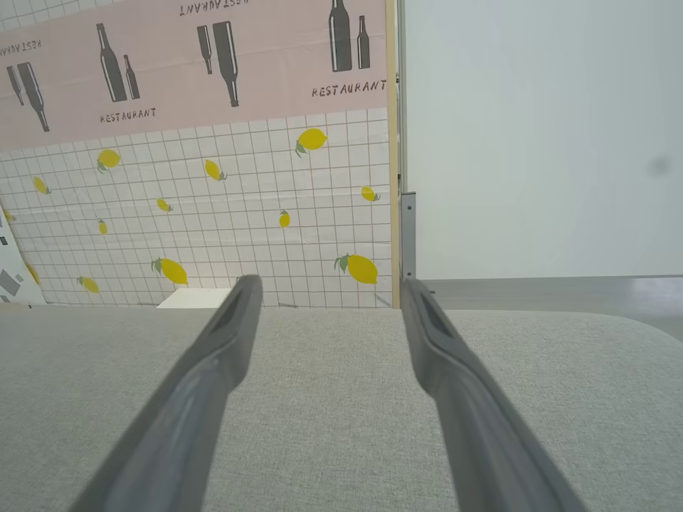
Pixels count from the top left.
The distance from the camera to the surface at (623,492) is 23 cm.
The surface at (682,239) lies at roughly 101 cm from the camera.
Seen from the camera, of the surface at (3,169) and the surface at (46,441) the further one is the surface at (3,169).
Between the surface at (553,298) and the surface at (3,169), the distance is 177 cm.
